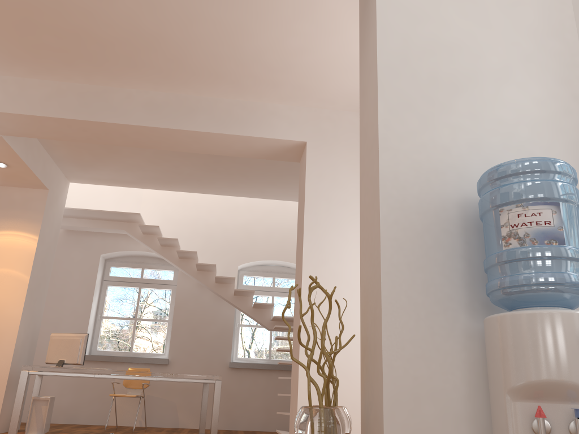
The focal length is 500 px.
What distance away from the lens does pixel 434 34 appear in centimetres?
260

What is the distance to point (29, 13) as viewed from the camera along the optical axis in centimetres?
405

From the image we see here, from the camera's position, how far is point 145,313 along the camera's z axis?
10.2 meters

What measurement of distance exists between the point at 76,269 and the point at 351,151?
542 cm

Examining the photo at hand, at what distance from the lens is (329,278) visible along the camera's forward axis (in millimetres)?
4639

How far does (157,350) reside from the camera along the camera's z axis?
9.98 metres

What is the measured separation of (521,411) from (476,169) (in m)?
1.11

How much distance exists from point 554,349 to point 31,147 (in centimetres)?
603

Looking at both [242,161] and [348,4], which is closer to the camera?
[348,4]

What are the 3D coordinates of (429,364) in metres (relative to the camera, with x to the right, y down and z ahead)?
(0.57, 0.60, 2.04)

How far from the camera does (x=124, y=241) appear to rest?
27.8ft

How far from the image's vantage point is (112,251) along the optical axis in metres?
8.41

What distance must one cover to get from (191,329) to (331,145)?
4.48m

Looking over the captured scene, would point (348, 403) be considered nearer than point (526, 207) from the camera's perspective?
No

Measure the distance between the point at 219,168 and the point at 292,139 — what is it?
6.36 feet

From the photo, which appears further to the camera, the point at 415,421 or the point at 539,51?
the point at 539,51

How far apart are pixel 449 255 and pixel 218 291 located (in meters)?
5.90

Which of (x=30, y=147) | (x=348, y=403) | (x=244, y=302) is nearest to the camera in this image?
(x=348, y=403)

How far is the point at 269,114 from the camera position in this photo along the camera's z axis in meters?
5.12

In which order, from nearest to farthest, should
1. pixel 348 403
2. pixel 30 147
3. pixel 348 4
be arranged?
pixel 348 4 → pixel 348 403 → pixel 30 147

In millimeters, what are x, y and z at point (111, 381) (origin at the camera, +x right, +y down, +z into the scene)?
(-2752, 2542, 7760)

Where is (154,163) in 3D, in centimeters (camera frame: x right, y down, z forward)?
(-180, -71, 668)

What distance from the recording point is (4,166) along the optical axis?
598cm
